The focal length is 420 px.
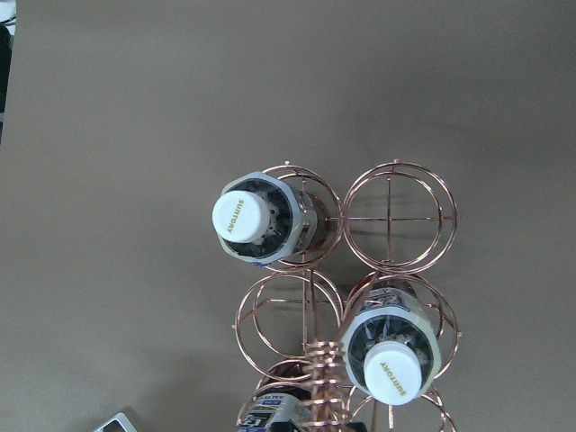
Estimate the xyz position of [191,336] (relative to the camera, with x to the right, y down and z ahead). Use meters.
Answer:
(-0.107, 0.129, 0.459)

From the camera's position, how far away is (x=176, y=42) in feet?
1.484

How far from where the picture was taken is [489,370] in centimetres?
44.5

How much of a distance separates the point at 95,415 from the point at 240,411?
0.163 m

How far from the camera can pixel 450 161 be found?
443 millimetres

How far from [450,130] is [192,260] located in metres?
0.310

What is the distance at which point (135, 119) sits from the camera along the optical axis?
1.497 feet

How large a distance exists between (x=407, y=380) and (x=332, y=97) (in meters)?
0.304

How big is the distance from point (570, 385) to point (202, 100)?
0.497m

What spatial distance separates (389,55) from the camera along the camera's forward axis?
17.46 inches

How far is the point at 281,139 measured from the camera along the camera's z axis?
1.477 ft

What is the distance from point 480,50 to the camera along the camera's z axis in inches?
17.29

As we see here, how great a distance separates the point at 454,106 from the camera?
17.38 inches

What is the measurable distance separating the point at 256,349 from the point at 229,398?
61mm

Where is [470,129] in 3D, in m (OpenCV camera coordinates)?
(0.192, -0.094, 0.441)

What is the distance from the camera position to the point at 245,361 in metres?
0.457

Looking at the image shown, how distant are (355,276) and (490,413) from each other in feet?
0.675

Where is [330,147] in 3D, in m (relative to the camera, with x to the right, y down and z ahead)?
(0.045, -0.076, 0.448)
